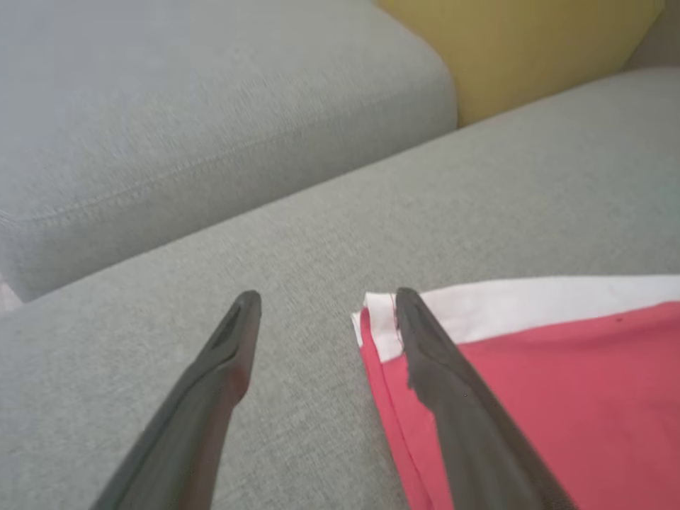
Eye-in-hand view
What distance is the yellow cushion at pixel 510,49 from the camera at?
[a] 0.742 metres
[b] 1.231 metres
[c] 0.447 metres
c
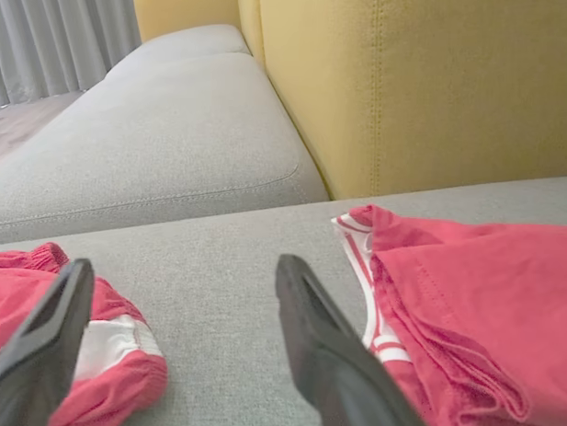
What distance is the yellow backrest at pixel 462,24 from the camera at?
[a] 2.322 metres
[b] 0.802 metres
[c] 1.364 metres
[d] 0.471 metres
d
